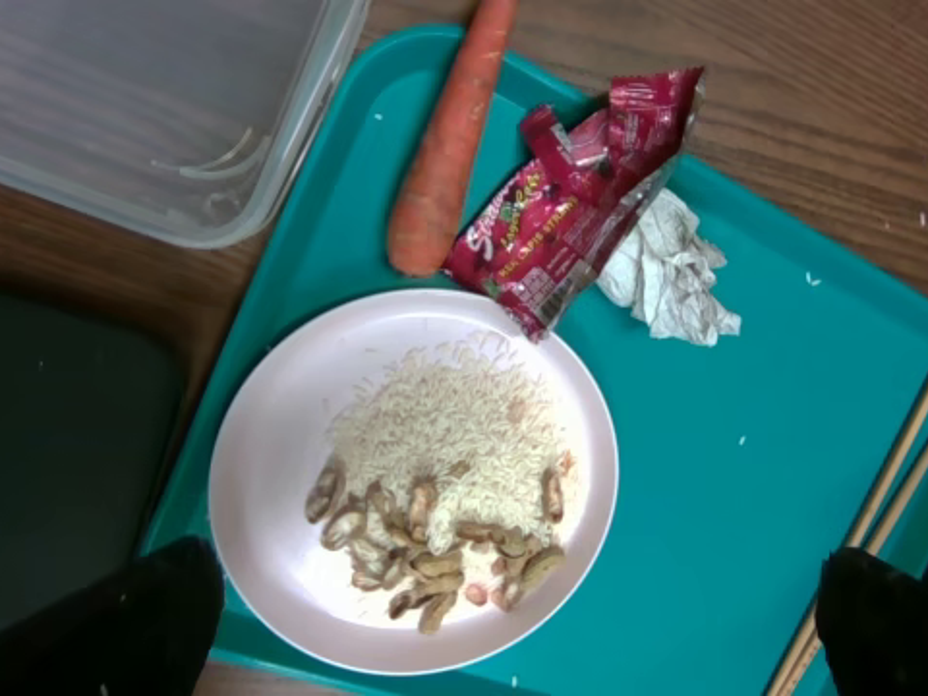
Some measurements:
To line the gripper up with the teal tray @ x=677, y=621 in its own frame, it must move 226 mm down.
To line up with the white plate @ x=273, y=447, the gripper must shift left.
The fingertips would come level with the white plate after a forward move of 161 mm.
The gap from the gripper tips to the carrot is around 192 mm.
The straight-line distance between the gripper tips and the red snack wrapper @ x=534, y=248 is 206 mm.
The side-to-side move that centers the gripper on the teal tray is 90 mm right.
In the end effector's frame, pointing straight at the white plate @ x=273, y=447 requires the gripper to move down.
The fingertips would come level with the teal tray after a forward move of 183 mm.
